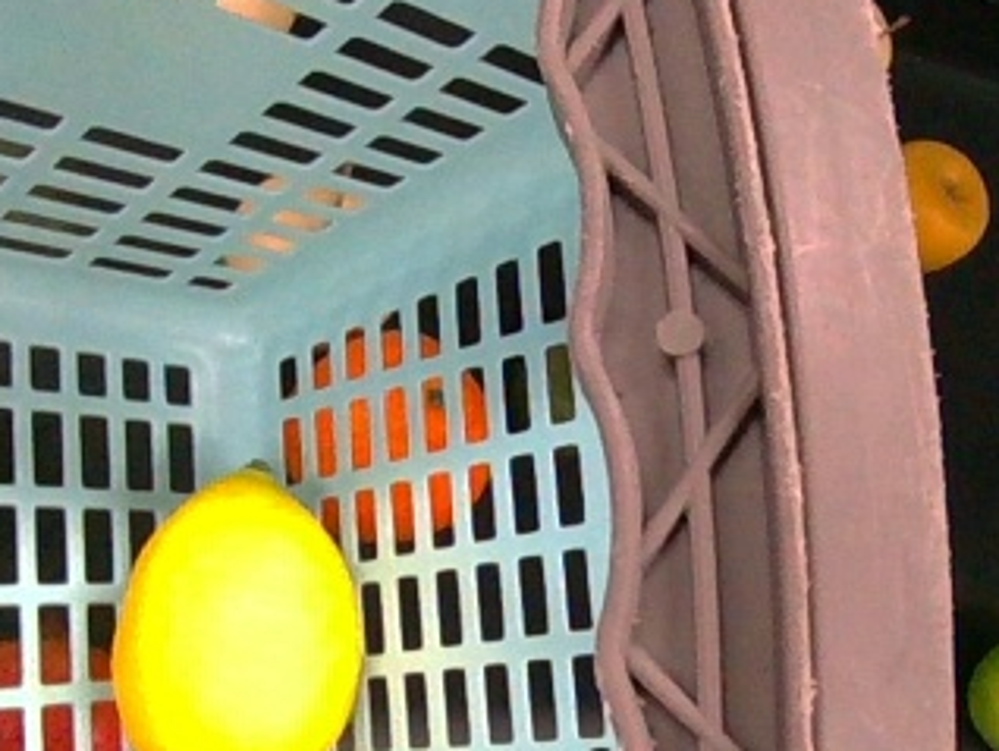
Not the length, the width: how wide is the lemon @ <237, 626>?
a) 6.9 centimetres b) 3.1 centimetres c) 4.6 centimetres
Answer: a
For this image, determine the depth of the lemon @ <237, 626>.
a) 16.4 centimetres b) 30.4 centimetres c) 4.7 centimetres d) 8.8 centimetres
Answer: b
What's the 3D distance the lemon @ <237, 626> to the basket @ <168, 102>?
a) 19.7 centimetres b) 12.1 centimetres
Answer: b
